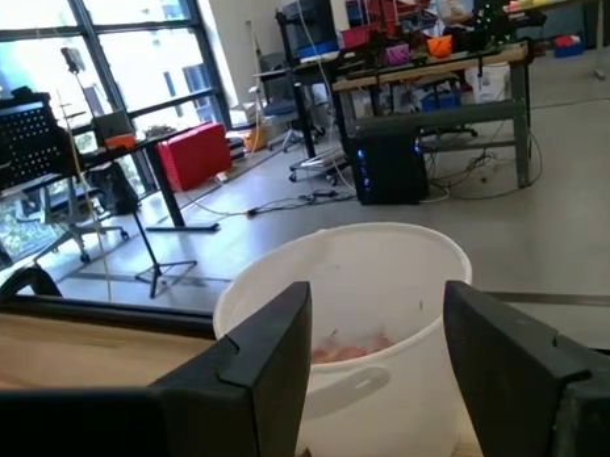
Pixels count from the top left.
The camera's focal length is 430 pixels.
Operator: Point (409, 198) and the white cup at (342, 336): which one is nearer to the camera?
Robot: The white cup at (342, 336), by the look of it.
